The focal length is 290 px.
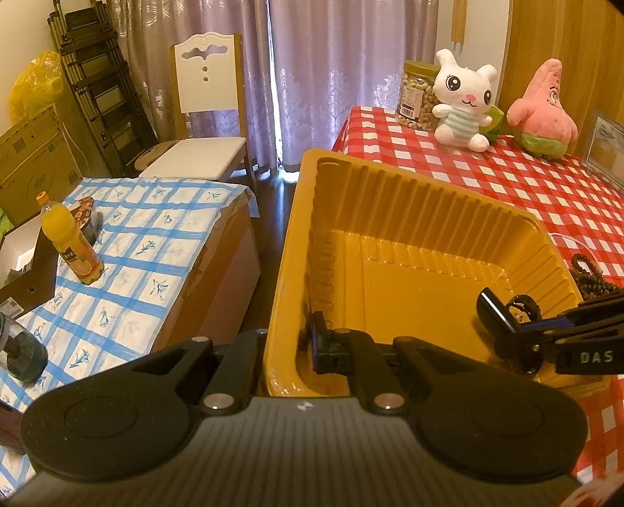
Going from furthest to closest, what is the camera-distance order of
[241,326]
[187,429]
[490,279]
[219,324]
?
[241,326] → [219,324] → [490,279] → [187,429]

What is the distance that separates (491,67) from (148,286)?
0.876 m

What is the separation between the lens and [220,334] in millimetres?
860

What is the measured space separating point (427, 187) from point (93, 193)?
3.901 feet

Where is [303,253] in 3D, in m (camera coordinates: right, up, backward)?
(0.000, -0.003, -0.150)

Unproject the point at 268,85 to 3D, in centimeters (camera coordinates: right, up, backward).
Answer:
(-19.0, 86.3, -138.3)

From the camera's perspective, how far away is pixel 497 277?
266mm

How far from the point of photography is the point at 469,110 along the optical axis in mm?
424

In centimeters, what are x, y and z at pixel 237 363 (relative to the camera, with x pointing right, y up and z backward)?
(-1.9, -3.4, -7.8)

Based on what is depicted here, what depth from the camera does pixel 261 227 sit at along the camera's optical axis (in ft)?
4.856

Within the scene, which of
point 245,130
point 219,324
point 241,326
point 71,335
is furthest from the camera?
point 245,130

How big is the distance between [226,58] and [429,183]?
1232 mm

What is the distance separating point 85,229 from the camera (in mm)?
676

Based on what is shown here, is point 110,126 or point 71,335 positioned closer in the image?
point 71,335

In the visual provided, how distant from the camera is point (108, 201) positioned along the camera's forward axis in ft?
2.878

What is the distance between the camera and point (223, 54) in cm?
106.3

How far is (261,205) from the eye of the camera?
161.0cm

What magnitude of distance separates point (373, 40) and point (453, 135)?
1.072 m

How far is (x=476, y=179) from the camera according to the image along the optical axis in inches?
16.14

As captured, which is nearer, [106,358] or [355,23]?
[106,358]

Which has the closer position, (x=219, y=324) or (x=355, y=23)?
(x=219, y=324)

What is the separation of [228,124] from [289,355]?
168.4cm

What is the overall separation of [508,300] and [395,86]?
54.90 inches
